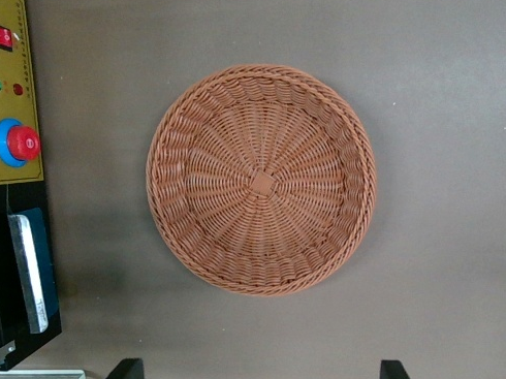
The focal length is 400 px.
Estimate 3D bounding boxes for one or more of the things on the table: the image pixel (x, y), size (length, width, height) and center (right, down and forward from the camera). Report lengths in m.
- round wicker basket: [261, 179]; [0.283, 0.281, 0.057]; [0.013, -0.007, 0.537] m

